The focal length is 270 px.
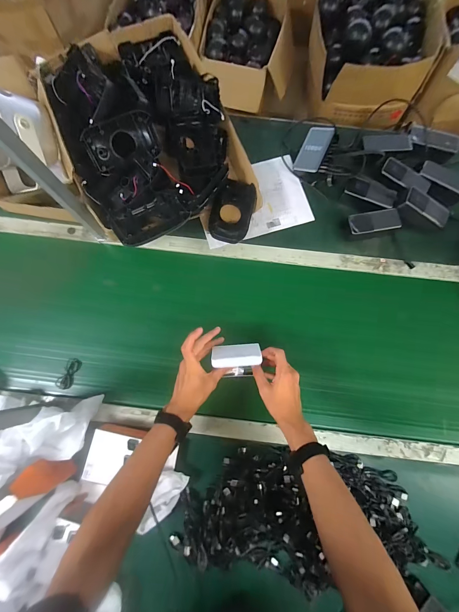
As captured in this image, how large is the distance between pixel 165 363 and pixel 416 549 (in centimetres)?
67.0

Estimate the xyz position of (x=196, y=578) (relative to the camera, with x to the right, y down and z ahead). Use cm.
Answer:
(-6.6, 54.8, 55.1)

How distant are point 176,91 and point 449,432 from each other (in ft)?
3.378

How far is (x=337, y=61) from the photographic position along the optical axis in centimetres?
128.5

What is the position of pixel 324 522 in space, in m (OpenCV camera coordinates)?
(0.131, 0.300, 0.378)

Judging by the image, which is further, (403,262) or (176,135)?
(403,262)

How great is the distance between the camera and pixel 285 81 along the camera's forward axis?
4.641 ft

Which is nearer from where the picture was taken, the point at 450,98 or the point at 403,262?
the point at 403,262

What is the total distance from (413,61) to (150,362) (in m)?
1.698

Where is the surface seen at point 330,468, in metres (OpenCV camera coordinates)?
(0.159, 0.254, 0.429)

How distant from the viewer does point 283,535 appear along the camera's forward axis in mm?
574

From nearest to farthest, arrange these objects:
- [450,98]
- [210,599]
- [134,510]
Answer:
[134,510], [210,599], [450,98]

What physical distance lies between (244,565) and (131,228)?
2.420 ft

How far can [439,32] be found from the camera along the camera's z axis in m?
1.175

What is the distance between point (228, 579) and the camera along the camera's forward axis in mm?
553

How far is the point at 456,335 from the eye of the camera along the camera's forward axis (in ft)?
2.263

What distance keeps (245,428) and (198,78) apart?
33.44 inches

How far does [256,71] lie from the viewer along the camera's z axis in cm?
123.3

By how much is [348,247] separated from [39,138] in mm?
749

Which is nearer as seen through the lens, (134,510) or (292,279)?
(134,510)

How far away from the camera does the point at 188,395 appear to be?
19.89 inches

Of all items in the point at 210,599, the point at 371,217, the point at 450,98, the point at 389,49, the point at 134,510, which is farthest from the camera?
the point at 450,98

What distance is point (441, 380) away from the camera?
673mm
